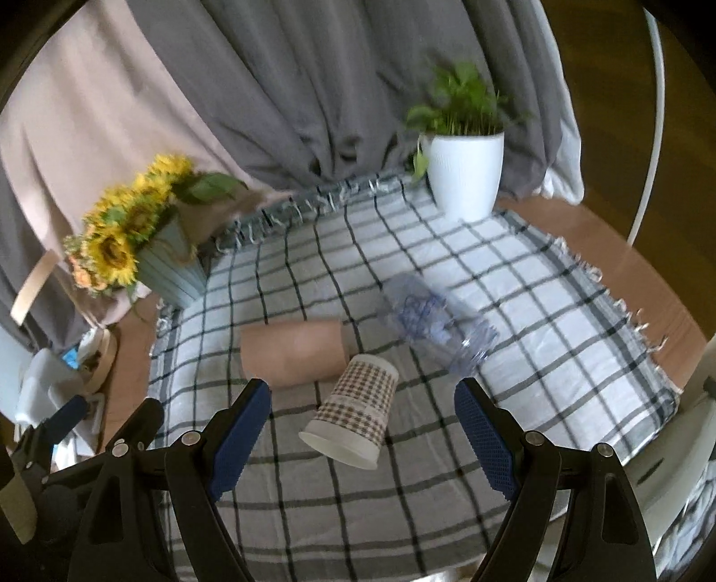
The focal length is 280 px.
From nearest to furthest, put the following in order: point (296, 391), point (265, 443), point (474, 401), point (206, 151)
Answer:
point (474, 401) → point (265, 443) → point (296, 391) → point (206, 151)

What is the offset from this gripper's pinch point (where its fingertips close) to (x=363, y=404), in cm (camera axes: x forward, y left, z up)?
(8.6, 0.0, -4.2)

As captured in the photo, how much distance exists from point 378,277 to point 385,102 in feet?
1.106

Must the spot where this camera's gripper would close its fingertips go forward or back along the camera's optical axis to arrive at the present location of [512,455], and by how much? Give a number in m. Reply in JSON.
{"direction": "back", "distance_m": 0.066}

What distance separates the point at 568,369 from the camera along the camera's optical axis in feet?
0.768

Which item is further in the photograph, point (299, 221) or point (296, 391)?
point (299, 221)

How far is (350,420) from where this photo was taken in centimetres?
20.3

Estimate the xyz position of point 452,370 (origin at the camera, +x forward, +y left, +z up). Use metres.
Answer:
(0.243, -0.084, -0.059)

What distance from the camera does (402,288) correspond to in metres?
0.273

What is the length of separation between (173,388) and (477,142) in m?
0.570

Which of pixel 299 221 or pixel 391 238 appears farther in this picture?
pixel 299 221

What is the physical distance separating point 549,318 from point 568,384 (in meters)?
0.089

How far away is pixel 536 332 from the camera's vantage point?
0.274 meters

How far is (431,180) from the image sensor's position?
0.421 metres

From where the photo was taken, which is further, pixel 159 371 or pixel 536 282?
pixel 159 371

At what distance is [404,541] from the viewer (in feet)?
0.569

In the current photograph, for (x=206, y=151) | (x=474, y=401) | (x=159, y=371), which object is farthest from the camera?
(x=206, y=151)

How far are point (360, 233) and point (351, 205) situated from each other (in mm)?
100

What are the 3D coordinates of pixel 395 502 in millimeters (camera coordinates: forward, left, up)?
(201, -30, -174)

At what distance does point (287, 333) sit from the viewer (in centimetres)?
27.3

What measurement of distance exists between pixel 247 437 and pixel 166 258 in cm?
42.4

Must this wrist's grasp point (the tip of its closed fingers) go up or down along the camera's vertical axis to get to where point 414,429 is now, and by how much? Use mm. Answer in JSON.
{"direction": "down", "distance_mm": 81}

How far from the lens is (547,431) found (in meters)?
0.203

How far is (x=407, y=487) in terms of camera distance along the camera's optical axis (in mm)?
208

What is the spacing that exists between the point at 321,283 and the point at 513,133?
44.3 centimetres

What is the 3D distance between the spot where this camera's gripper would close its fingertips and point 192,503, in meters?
0.095

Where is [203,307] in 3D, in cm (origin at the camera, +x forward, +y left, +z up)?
(44.3, 28.8, 0.0)
